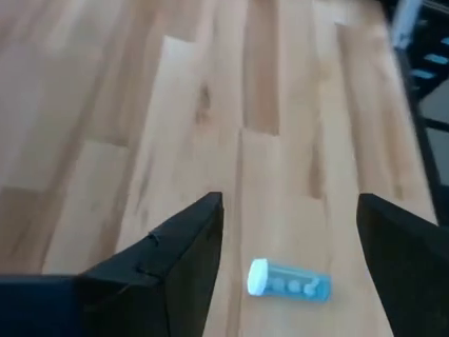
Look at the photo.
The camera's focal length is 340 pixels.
If I'm the end effector, what's the offset to the white cap at (257, 278) from my fingertips (inches)? Tell me briefly. Answer: Should be 0.7 inches left, 5.1 inches down and 4.7 inches forward.
Along the direction of approach, how far does the translucent blue bottle at (295, 283) lie ahead of the tips (inches)? Tell me briefly. Answer: 4.9 inches or so.
